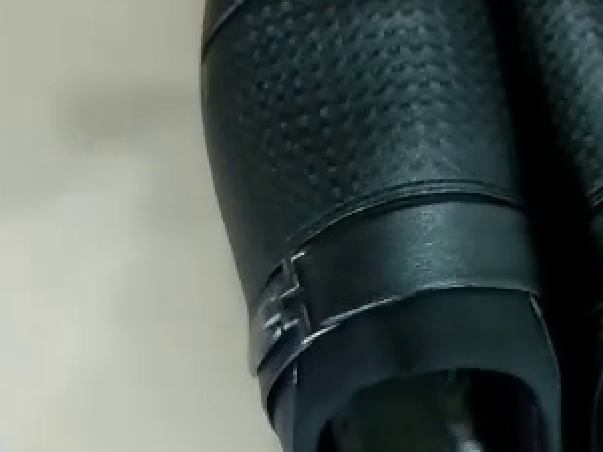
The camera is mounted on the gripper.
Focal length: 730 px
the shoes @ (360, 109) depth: 7.3 inches
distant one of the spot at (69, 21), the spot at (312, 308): the spot at (69, 21)
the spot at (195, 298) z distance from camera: 10.3 inches
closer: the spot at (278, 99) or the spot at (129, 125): the spot at (278, 99)
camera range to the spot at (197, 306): 10.3 inches
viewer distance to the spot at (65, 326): 10.3 inches
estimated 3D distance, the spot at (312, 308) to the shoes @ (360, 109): 2.1 inches
